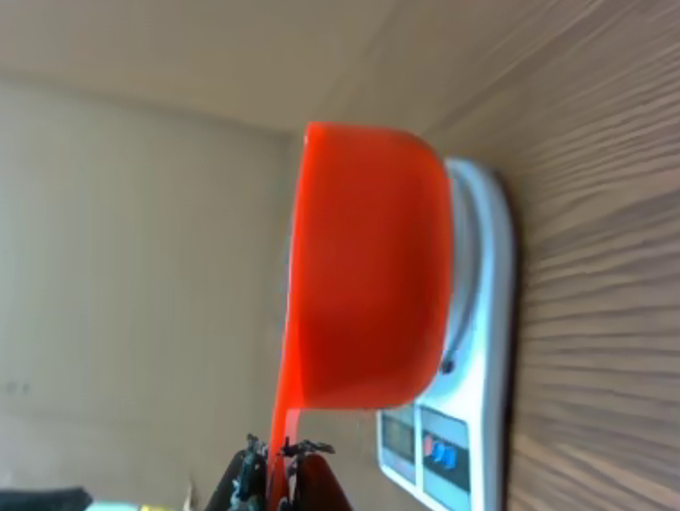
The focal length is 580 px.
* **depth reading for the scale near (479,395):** 32 centimeters.
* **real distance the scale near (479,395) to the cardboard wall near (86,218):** 92 centimeters.
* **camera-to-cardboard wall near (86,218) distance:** 104 centimeters.
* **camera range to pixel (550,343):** 30 centimeters.
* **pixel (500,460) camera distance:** 32 centimeters.
